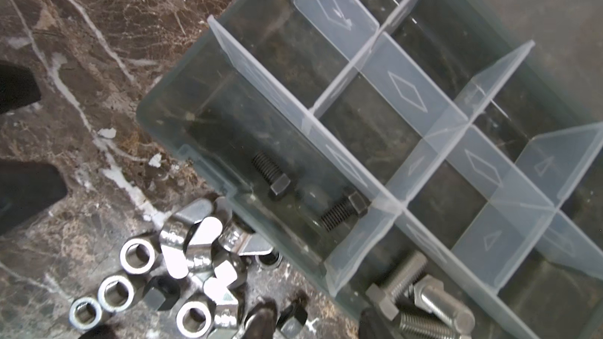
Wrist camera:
> will need to grip the black nut @ x=160, y=298, how wide is it
(Unit: centimetres)
~2.2 cm
> Kindly provide the distance between the translucent divider @ x=567, y=246 and the black nut @ x=160, y=298. (Unit: centimetres)
~27.8 cm
> How far from the camera would you say the translucent divider @ x=567, y=246 is, in centimetres?
~17.4 cm
